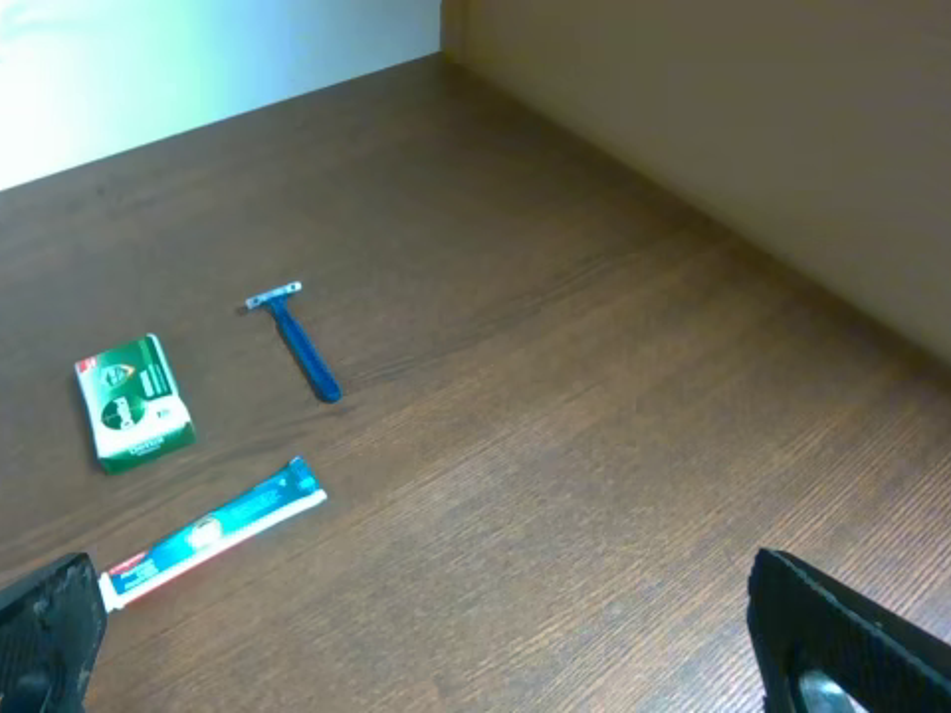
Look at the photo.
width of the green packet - 5.6 centimeters
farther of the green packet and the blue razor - The blue razor
